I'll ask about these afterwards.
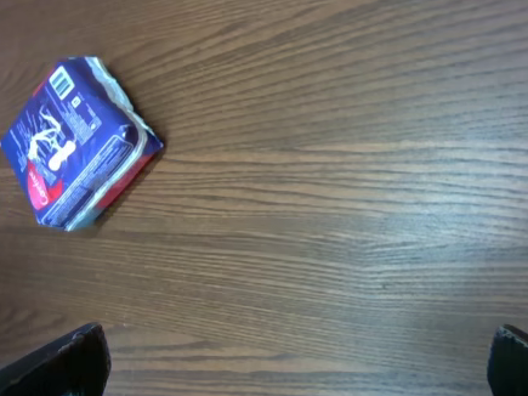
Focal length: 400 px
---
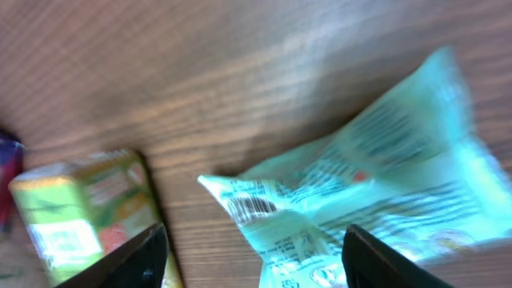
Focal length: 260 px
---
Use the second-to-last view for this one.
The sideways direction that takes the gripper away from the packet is right.
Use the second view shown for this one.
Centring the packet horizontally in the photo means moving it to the left.
